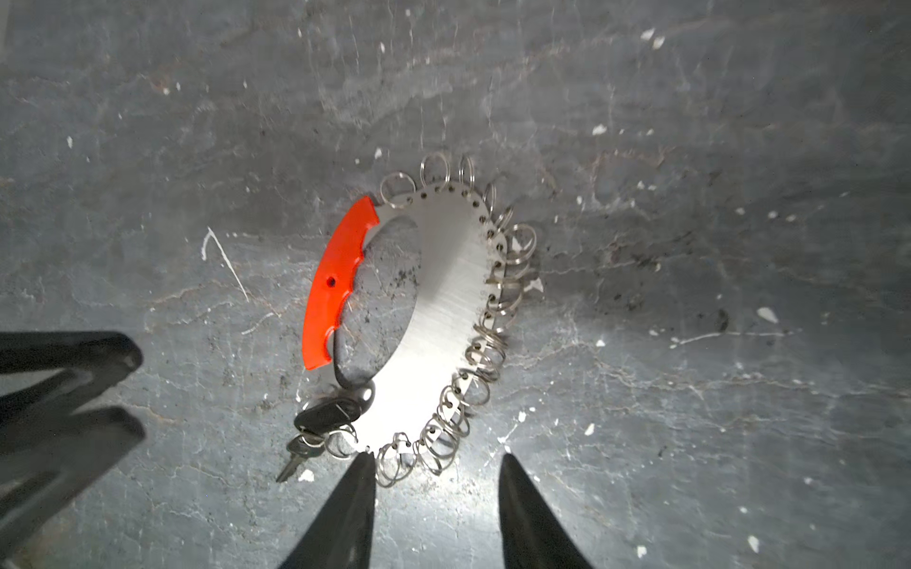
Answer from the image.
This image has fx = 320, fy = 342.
(1) What lateral offset do the fingertips have to make up to be aligned with the small black oblong key near (337, 411)?
A. 68 mm right
B. 68 mm left
Solution: B
(2) How far does the hand have to reach forward to get level with the red curved grip?
A. 66 mm
B. 136 mm
C. 281 mm
Solution: B
(3) The red curved grip sideways from the fingers: how far?
A. 75 mm left
B. 75 mm right
Solution: A
